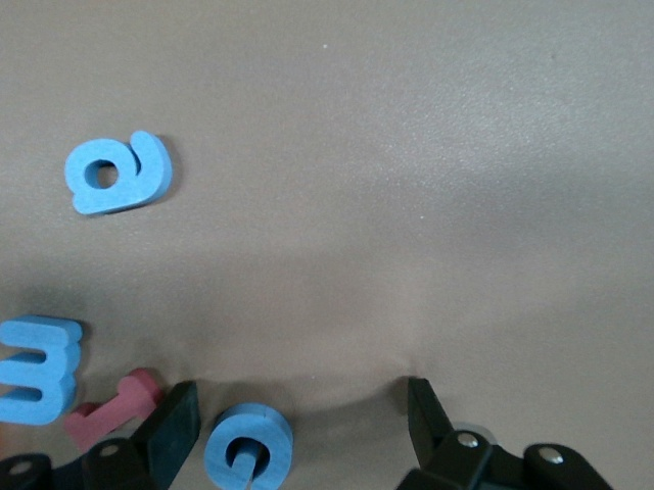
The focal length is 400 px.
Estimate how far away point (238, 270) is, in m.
0.144
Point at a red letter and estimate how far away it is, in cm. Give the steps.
Location: (112, 403)
Opposite edges: (71, 439), (156, 383)
Span in pixels = sqrt((156 - 71)^2 + (439 - 383)^2) = 102 px
Physical span ≈ 3.4 cm
Depth = focal length * physical span / span in pixels = 400 * 3.4 / 102 = 13.3 cm
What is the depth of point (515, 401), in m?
0.151
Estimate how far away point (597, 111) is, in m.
0.144
